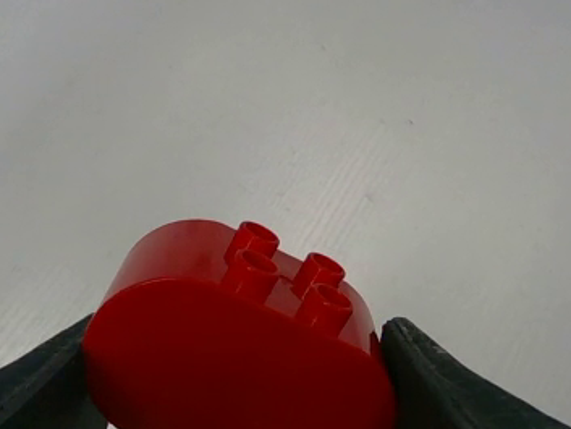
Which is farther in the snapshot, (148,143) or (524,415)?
(148,143)

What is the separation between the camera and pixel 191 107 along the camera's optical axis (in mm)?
362

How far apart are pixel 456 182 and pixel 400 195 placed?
34mm

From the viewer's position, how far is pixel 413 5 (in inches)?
15.74

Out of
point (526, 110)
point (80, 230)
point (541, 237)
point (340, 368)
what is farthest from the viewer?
point (526, 110)

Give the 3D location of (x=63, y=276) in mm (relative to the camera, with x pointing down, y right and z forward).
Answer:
(32, -115, 323)

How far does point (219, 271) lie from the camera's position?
0.117 meters

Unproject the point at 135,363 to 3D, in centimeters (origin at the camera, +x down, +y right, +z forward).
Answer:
(2.8, -2.8, 11.6)

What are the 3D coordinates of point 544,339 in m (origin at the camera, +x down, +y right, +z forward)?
(0.067, 0.138, 0.336)

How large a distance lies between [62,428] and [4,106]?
0.289 metres

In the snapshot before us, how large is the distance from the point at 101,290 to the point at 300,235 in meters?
0.109

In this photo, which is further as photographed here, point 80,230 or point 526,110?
point 526,110

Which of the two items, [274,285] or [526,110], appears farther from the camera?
[526,110]

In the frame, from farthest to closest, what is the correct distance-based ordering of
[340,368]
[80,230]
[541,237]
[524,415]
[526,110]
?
[526,110] > [541,237] > [80,230] > [340,368] > [524,415]

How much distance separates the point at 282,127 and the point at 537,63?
0.163m

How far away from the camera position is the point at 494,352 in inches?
13.04

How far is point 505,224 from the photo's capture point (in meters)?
0.357

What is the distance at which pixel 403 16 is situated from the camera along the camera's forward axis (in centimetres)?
39.6

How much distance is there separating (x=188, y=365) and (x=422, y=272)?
9.65 inches

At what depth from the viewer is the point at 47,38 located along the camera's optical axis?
1.209ft

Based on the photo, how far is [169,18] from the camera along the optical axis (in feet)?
1.248

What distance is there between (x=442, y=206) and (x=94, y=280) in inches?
7.60

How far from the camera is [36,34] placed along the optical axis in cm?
36.9
